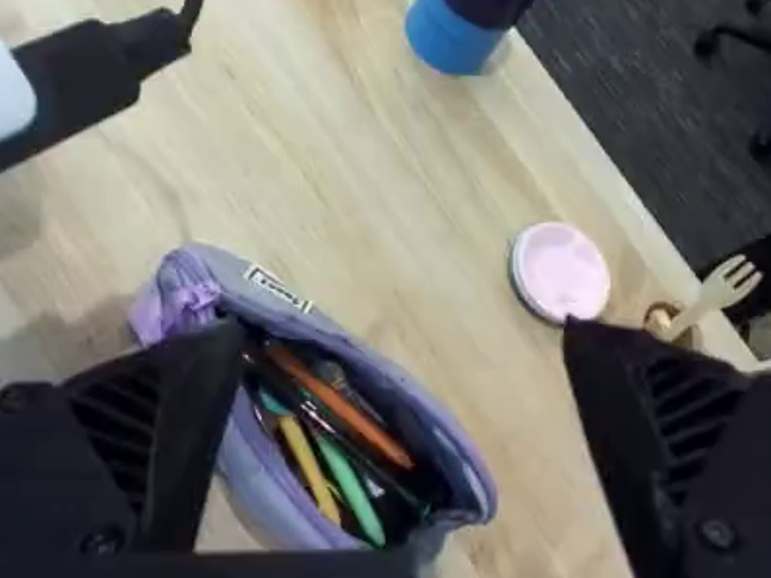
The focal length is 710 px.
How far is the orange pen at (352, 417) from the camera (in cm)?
41.2
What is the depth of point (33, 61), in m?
0.193
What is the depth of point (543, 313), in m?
0.509
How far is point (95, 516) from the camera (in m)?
0.108
